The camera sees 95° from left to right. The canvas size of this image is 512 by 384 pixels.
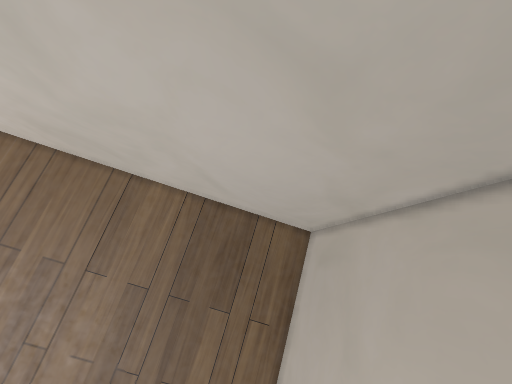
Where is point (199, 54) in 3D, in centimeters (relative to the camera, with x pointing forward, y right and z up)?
(33.9, -8.2, 19.9)

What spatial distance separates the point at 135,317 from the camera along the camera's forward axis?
3.504ft

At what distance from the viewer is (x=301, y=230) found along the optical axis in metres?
1.279

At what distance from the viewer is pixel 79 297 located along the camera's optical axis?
105.8 centimetres

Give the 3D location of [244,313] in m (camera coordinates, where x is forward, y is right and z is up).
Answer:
(1.134, -0.055, -0.586)

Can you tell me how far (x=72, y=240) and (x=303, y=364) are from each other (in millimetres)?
1153

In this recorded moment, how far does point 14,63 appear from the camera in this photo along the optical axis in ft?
1.700

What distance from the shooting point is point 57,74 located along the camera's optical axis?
508 millimetres

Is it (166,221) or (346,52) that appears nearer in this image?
(346,52)

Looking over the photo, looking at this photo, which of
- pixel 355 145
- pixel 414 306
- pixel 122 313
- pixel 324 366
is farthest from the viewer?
pixel 122 313

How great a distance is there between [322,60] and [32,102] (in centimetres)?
86.3

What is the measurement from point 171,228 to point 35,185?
0.691 m

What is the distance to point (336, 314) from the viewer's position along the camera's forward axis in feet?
2.554

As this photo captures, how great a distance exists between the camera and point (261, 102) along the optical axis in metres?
0.398

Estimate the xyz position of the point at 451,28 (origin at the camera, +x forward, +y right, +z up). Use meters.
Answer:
(0.220, 0.183, 0.153)

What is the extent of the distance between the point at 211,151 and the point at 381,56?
1.553 ft

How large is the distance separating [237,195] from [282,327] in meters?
0.687

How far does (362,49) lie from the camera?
0.864 feet

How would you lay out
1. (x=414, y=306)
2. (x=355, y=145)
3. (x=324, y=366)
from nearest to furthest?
1. (x=355, y=145)
2. (x=414, y=306)
3. (x=324, y=366)

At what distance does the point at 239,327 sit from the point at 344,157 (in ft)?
3.243

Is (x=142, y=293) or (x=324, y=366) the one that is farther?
(x=142, y=293)

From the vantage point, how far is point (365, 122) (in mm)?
370

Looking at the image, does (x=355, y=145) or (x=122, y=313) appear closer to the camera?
(x=355, y=145)
